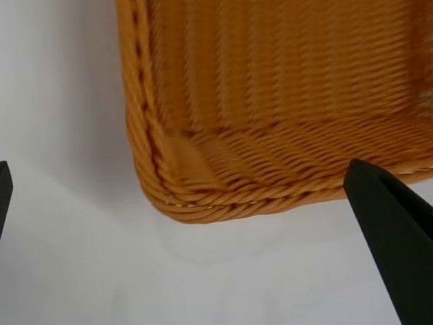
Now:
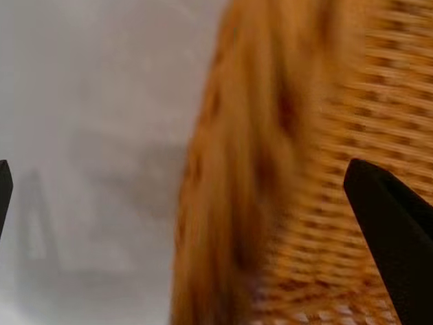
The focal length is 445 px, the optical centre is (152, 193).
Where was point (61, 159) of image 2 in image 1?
[68, 72]
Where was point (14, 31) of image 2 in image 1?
[34, 6]
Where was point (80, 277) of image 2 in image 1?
[94, 152]
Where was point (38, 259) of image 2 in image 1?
[68, 140]
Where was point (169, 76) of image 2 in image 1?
[113, 19]
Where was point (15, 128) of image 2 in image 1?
[42, 57]
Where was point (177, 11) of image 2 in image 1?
out of view
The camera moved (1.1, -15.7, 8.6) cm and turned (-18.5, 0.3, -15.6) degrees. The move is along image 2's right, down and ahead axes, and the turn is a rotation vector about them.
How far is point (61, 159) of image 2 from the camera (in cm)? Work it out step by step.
In image 1: (68, 72)
Lens distortion: small
Without the rotation = (68, 72) rotated by (18.5, -0.3, 15.6) degrees = (115, -126)
Parallax in y = -126 - 159 = -285 px
Pixels from centre = -126 - 193 = -319 px
Depth = (focal length · move down - pixels from centre · move ahead) / parallax = (445 · (-15.7) - (-319) · 8.6) / (-285) = (-6986.5 - (-2743.4)) / (-285) = -4243.1 / (-285) = 14.9 cm
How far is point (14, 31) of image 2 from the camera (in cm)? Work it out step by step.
In image 1: (34, 6)
Lens distortion: small
Without the rotation = (34, 6) rotated by (18.5, -0.3, 15.6) degrees = (93, -231)
Parallax in y = -231 - 31 = -262 px
Pixels from centre = -231 - 193 = -424 px
Depth = (focal length · move down - pixels from centre · move ahead) / parallax = (445 · (-15.7) - (-424) · 8.6) / (-262) = (-6986.5 - (-3646.4)) / (-262) = -3340.1 / (-262) = 12.7 cm
